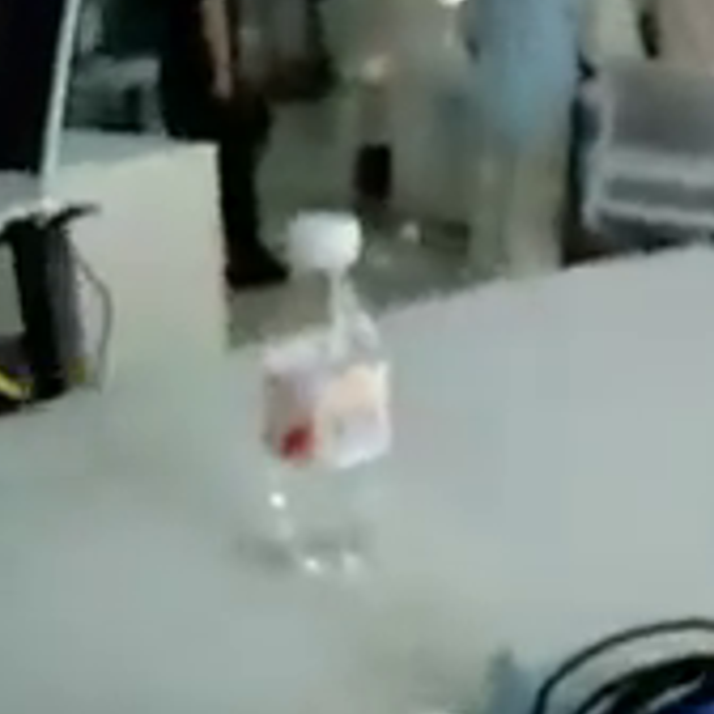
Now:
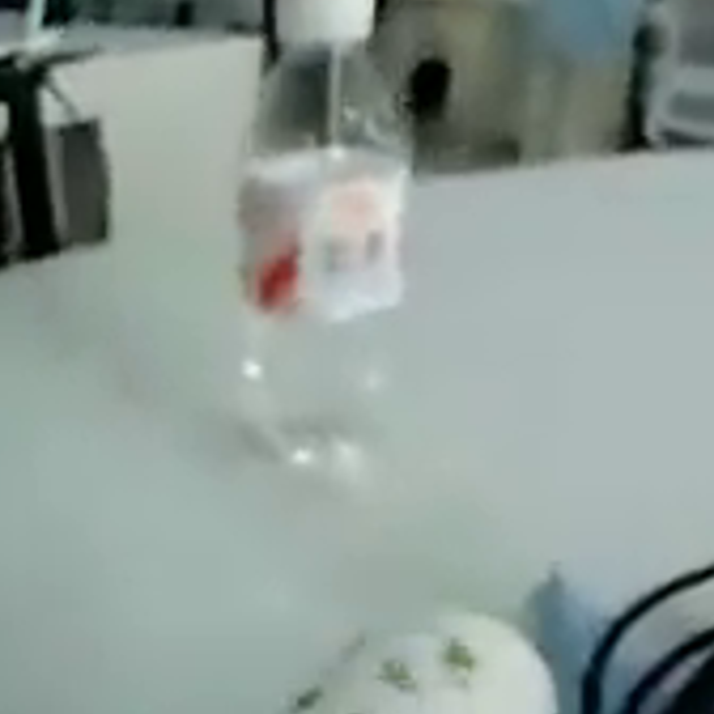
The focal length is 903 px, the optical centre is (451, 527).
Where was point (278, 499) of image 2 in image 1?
[298, 599]
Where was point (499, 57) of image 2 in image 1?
[441, 143]
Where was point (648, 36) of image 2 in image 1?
[583, 115]
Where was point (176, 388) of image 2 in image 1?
[205, 513]
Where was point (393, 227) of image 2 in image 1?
[381, 395]
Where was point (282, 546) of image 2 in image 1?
[308, 636]
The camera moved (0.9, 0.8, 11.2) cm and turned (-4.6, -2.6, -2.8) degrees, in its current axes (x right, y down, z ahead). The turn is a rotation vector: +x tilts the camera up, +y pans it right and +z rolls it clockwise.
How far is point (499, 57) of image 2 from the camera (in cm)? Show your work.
Same point in image 1: (441, 143)
Lens distortion: too large to triangulate
Depth by eye ~ 427.8 cm
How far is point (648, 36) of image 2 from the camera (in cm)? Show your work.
Same point in image 1: (583, 115)
Lens distortion: too large to triangulate
Depth by eye ~ 257.3 cm
